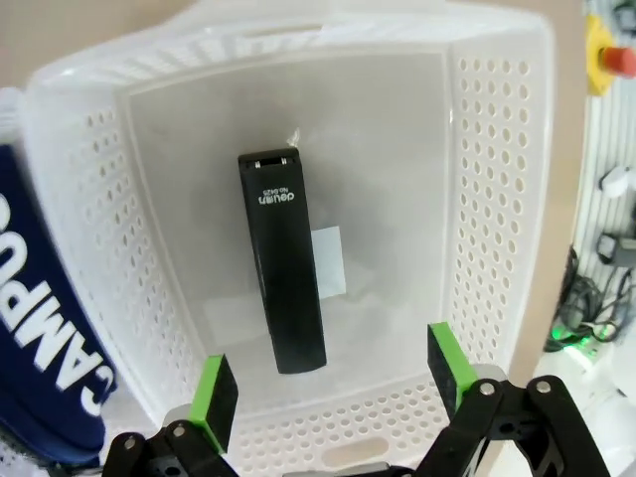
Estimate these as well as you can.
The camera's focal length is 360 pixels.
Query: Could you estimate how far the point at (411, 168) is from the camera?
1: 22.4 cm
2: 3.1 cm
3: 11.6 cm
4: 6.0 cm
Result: 1: 22.4 cm
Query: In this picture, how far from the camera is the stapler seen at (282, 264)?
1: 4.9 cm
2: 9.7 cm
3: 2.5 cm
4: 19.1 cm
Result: 4: 19.1 cm
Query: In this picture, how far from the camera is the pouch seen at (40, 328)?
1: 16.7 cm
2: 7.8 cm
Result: 1: 16.7 cm
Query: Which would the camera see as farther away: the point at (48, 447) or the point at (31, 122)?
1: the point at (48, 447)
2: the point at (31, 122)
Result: 1: the point at (48, 447)
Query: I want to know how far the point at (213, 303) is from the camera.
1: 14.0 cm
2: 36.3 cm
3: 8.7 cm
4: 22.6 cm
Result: 4: 22.6 cm
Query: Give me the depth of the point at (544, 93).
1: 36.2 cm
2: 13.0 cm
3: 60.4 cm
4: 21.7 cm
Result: 2: 13.0 cm
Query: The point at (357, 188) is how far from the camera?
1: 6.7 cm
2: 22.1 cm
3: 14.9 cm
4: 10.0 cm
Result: 2: 22.1 cm
